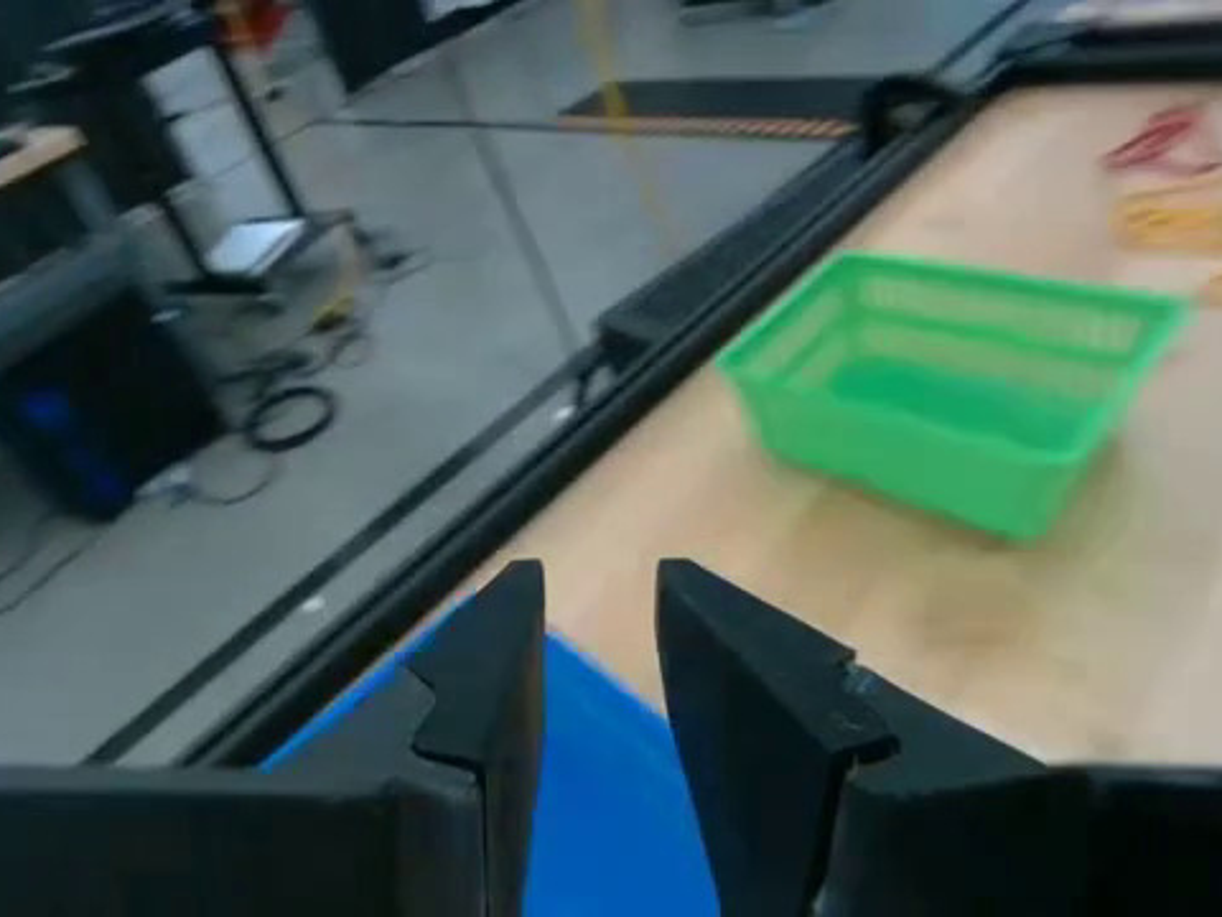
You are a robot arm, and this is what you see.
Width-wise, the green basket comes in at 6 inches.
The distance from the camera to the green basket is 16 inches.
